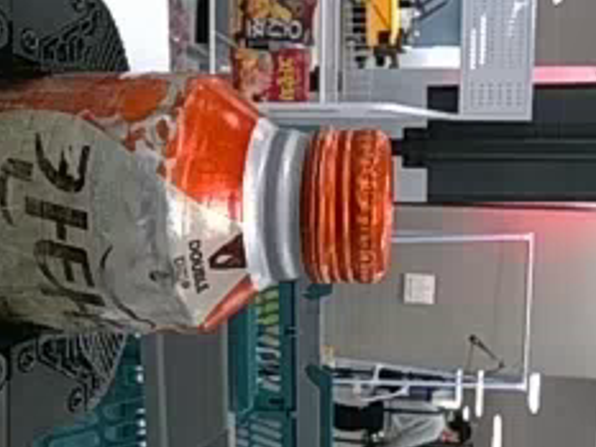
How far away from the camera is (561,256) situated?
2.20 metres

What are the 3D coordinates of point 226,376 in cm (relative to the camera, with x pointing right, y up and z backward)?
(-3.7, -8.1, -30.0)

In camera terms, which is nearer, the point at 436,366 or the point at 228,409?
the point at 228,409

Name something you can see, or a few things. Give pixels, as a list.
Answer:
- orange-capped plastic bottle (44, 203)

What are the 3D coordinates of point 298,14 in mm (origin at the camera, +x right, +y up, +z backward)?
(2, 579, -1505)

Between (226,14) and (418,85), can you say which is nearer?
(226,14)

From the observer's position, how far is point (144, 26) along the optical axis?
705 millimetres

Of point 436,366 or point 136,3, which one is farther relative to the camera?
point 436,366

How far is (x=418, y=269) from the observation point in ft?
7.65

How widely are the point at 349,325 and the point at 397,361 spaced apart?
261mm

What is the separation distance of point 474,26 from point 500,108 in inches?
9.12

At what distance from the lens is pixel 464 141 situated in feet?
4.82

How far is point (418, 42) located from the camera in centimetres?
756.7

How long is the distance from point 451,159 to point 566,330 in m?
1.19

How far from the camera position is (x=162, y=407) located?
304 mm

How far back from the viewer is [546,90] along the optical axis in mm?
1525

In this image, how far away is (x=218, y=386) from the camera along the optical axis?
0.984ft

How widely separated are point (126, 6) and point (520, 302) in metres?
2.03
